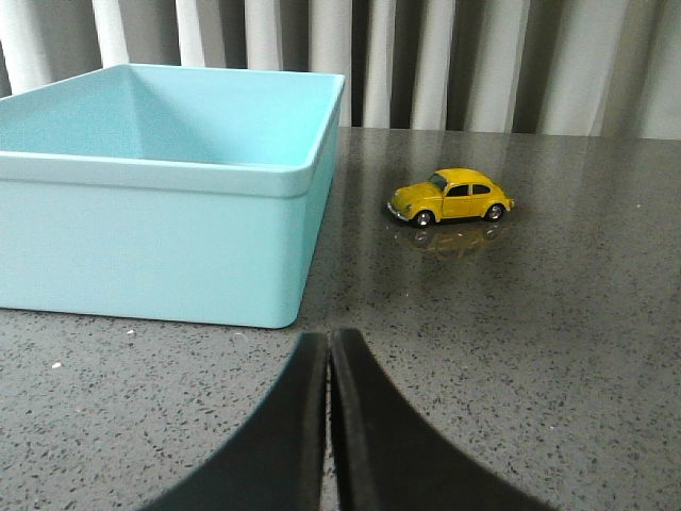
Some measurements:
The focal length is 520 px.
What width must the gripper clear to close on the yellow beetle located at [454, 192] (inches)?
Probably around 1.8 in.
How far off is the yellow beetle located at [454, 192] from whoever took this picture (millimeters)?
The depth is 449 mm.
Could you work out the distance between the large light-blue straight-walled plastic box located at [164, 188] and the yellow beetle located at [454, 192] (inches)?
Estimated: 10.4 in.
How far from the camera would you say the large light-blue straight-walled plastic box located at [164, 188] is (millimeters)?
The large light-blue straight-walled plastic box located at [164, 188] sits about 264 mm away.
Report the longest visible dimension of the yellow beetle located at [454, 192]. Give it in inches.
around 4.0 in
